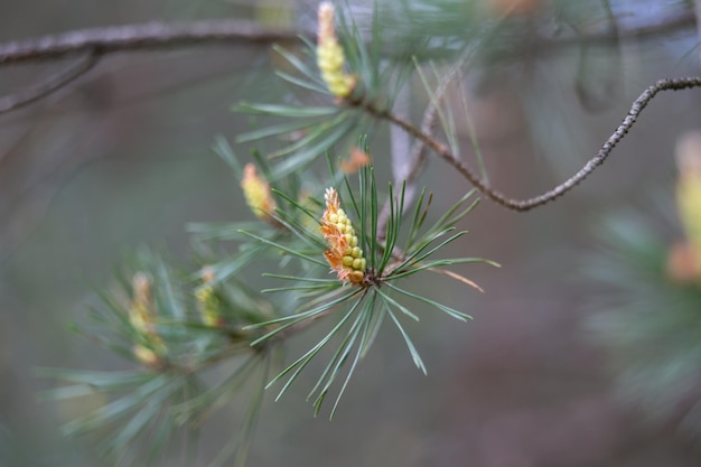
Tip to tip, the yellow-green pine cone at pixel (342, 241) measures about 2.7 centimeters.
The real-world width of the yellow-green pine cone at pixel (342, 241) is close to 1.0 centimeters.
